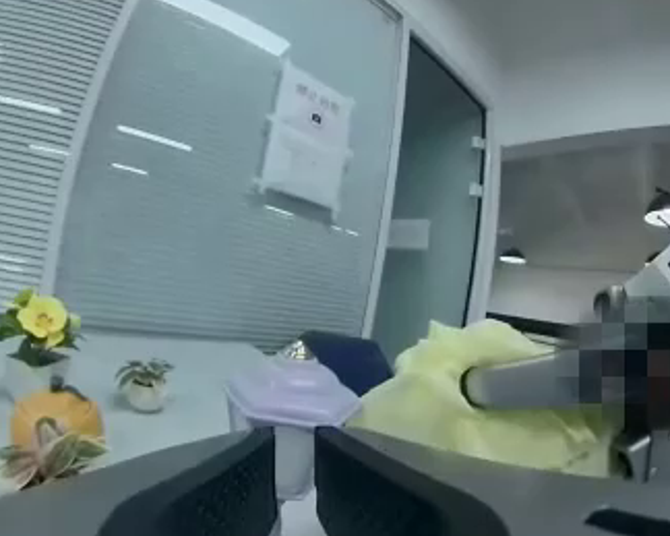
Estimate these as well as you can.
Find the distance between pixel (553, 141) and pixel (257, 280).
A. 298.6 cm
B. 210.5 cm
B
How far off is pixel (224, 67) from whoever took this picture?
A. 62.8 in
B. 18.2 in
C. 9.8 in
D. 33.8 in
D
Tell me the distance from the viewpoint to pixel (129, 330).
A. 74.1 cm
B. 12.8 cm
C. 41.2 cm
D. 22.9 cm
A
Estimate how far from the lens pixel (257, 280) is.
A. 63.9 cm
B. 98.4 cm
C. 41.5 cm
B
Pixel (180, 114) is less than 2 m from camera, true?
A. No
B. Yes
B
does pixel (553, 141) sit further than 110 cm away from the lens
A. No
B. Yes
B
